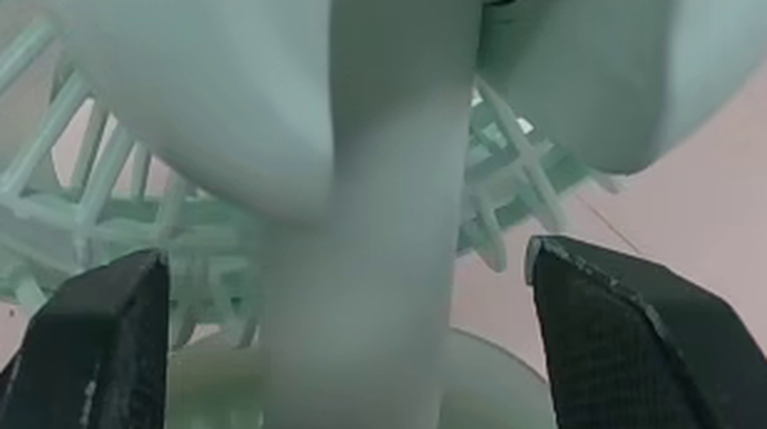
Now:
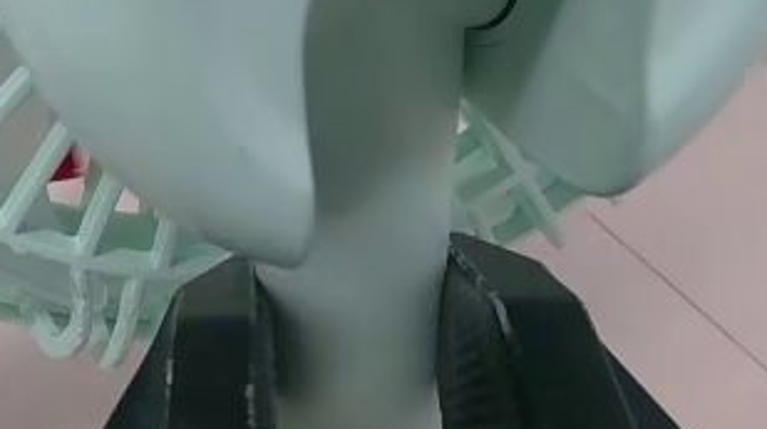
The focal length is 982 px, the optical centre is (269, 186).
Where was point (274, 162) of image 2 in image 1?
moved
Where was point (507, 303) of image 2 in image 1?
on the gripper
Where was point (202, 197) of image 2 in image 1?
moved
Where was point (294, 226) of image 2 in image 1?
moved
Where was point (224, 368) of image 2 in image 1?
on the gripper
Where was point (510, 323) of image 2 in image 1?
on the gripper
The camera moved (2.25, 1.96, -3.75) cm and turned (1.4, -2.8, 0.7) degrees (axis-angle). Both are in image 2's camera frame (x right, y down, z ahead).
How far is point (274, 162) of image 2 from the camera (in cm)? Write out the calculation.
Match in image 1: it moved, so can't triangulate
Depth by eye ≈ 5.9 cm
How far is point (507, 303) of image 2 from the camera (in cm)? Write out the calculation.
Match in image 1: it moves with the camera, so can't triangulate
Depth by eye ≈ 7.2 cm
